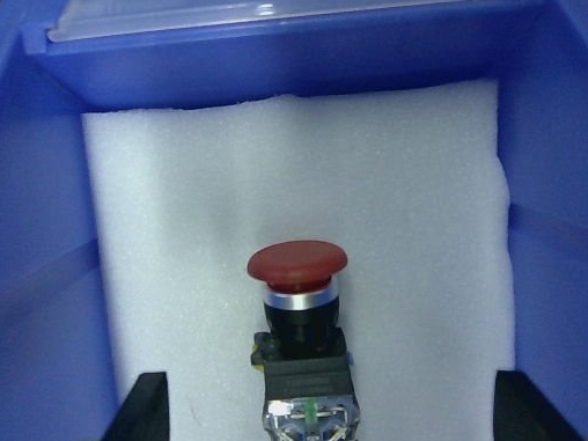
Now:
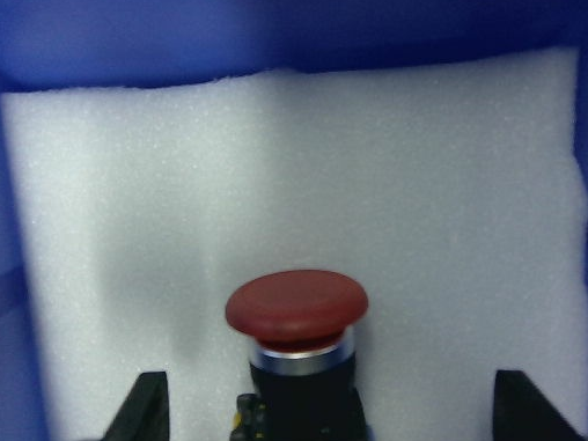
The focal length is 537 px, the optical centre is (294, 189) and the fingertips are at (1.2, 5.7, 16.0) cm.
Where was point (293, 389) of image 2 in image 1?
[295, 319]
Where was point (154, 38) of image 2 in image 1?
[197, 76]
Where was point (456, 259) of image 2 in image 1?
[413, 233]
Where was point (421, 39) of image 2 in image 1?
[386, 74]
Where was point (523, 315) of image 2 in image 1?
[463, 274]
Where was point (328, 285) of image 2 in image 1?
[319, 248]
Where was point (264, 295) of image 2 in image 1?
[274, 256]
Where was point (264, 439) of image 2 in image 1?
[275, 358]
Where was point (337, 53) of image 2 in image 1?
[326, 84]
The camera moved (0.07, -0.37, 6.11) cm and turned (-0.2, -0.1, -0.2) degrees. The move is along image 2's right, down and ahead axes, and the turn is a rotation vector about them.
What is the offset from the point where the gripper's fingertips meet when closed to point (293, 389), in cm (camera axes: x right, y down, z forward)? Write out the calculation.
Match in image 1: (295, 319)
Lens distortion: small
With the camera's turn undone = (295, 319) rotated by (0.2, 0.1, 0.2) degrees = (295, 317)
Shift in y = 317 - 389 = -72 px
Pixels from centre = 317 - 189 = 128 px
Depth = (focal length * move down - pixels from centre * move ahead) / shift = (537 * (-0.37) - 128 * 6.11) / (-72) = (-198.69 - 782.08) / (-72) = -980.77 / (-72) = 13.6 cm
Right of the camera = (x - centre x) * depth / focal length = (293 - 294) * 13.6 / 537 = 0.0 cm
Down from the camera = (y - centre y) * depth / focal length = (389 - 189) * 13.6 / 537 = 5.1 cm
From the fingertips = (right, down, depth) - fingertips = (0.0, 5.1, 13.6) - (1.2, 5.7, 16.0) = (-1.2, -0.6, -2.4) cm
Would closing now pinch that exact spot? yes
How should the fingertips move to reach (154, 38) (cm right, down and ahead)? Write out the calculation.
Match in image 1: (197, 76)
Lens distortion: small
With the camera's turn undone = (197, 76) rotated by (0.2, 0.1, 0.2) degrees = (198, 74)
Shift in x = 198 - 154 = 44 px
Pixels from centre = 198 - 294 = -96 px
Depth = (focal length * move right - pixels from centre * move ahead) / shift = (537 * 0.07 - (-96) * 6.11) / 44 = (37.59 - (-586.56)) / 44 = 624.15 / 44 = 14.2 cm
Right of the camera = (x - centre x) * depth / focal length = (154 - 294) * 14.2 / 537 = -3.7 cm
Down from the camera = (y - centre y) * depth / focal length = (38 - 189) * 14.2 / 537 = -4.0 cm
From the fingertips = (right, down, depth) - fingertips = (-3.7, -4.0, 14.2) - (1.2, 5.7, 16.0) = (-4.9, -9.7, -1.8) cm
Would closing now pinch that exact spot? no
